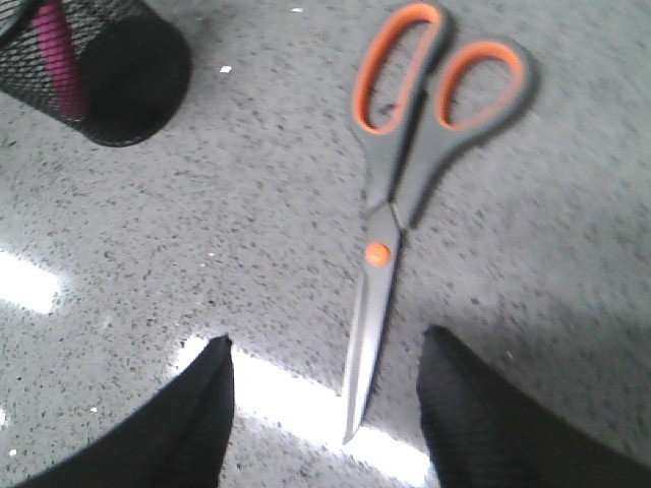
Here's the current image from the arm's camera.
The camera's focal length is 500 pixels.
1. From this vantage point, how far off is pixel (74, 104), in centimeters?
23.9 centimeters
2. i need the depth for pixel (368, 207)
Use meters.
0.225 meters
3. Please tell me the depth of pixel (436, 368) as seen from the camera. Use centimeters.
10.1 centimeters
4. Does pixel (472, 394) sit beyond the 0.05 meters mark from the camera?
yes
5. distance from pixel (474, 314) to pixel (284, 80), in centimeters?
15.2 centimeters
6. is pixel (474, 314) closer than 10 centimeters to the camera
no
